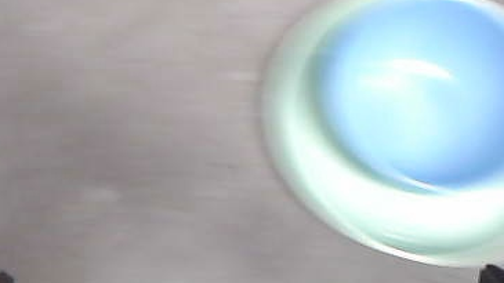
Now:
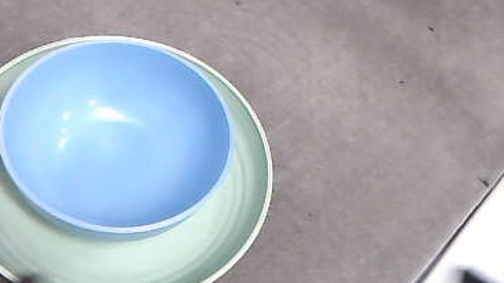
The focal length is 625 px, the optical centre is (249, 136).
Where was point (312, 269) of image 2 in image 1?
out of view
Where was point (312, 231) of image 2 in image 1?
out of view
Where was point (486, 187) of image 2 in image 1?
out of view
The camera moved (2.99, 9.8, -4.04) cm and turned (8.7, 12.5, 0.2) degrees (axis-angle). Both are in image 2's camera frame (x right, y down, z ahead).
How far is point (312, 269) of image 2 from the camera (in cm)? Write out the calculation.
Same point in image 1: out of view, so can't triangulate
Estimated depth ≈ 41.7 cm
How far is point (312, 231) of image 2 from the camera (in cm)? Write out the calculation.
Same point in image 1: out of view, so can't triangulate
Estimated depth ≈ 43.3 cm
